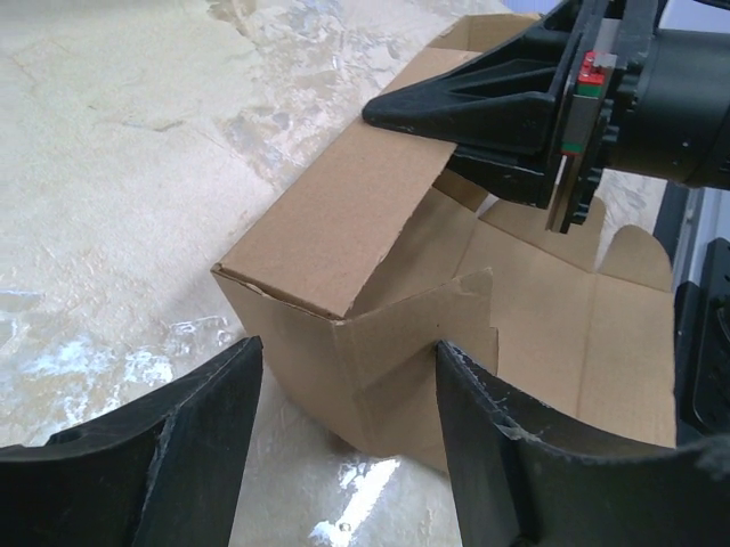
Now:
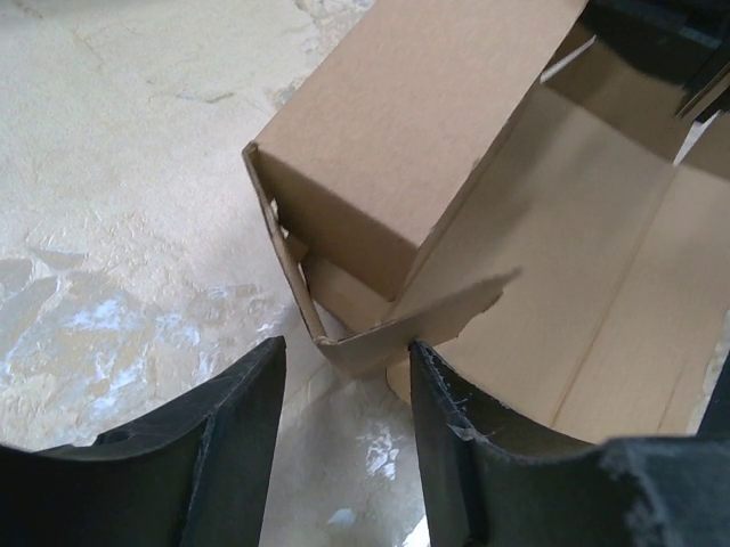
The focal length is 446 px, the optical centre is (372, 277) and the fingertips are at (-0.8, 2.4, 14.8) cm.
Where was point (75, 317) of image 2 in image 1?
[38, 362]
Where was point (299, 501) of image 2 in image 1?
[282, 520]
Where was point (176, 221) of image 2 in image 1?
[136, 257]
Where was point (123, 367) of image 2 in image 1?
[96, 409]
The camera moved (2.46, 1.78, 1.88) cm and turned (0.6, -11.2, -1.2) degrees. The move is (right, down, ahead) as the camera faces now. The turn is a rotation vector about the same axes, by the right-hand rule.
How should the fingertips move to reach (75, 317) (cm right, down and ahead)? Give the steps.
Same point in image 1: (38, 362)
Lens distortion: small
Corrected for the turn = (38, 362) rotated by (-0.6, 11.2, 1.2) degrees = (156, 352)
Shift in x = 156 - 75 = 81 px
Pixels from centre = 156 - 372 = -216 px
Depth = (focal length × move right - pixels from centre × move ahead) / shift = (446 × 2.46 - (-216) × 1.88) / 81 = (1097.16 - (-406.08)) / 81 = 1503.24 / 81 = 18.6 cm
Right of the camera = (x - centre x) × depth / focal length = (75 - 372) × 18.6 / 446 = -12.4 cm
Down from the camera = (y - centre y) × depth / focal length = (317 - 277) × 18.6 / 446 = 1.7 cm
Offset = (right, down, depth) - fingertips = (-12.4, 1.7, 18.6) - (-0.8, 2.4, 14.8) = (-11.6, -0.7, 3.8) cm
If I closed now, would that point be between the fingertips? no
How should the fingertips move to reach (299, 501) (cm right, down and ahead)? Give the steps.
Same point in image 1: (282, 520)
Lens distortion: small
Corrected for the turn = (282, 520) rotated by (-0.6, 11.2, 1.2) degrees = (365, 520)
Shift in x = 365 - 299 = 66 px
Pixels from centre = 365 - 372 = -7 px
Depth = (focal length × move right - pixels from centre × move ahead) / shift = (446 × 2.46 - (-7) × 1.88) / 66 = (1097.16 - (-13.16)) / 66 = 1110.32 / 66 = 16.8 cm
Right of the camera ≈ -2.8 cm
Down from the camera ≈ 8.6 cm
Offset = (right, down, depth) - fingertips = (-2.8, 8.6, 16.8) - (-0.8, 2.4, 14.8) = (-2.0, 6.2, 2.0) cm
If I closed now, would that point be between the fingertips? no
